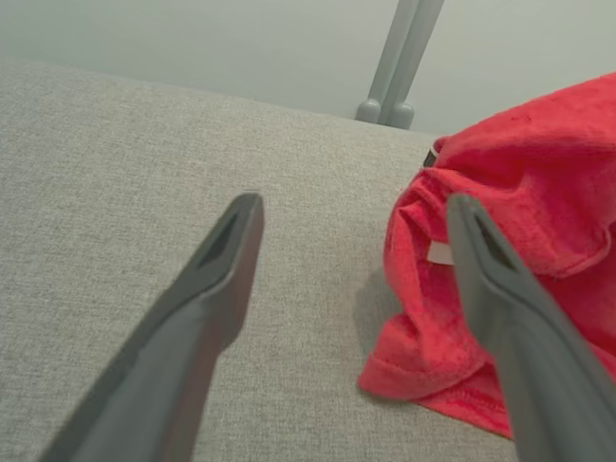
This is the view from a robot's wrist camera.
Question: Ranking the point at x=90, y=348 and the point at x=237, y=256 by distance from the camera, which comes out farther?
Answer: the point at x=90, y=348

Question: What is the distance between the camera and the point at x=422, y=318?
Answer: approximately 19.2 cm

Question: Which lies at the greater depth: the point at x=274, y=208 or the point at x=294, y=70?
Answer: the point at x=294, y=70

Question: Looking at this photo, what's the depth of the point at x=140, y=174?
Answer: approximately 26.8 cm

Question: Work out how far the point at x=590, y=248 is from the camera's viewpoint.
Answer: approximately 15.8 cm

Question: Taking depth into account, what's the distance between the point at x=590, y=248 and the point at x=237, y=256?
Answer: approximately 13.4 cm

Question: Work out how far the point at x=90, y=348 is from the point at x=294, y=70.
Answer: approximately 55.5 cm

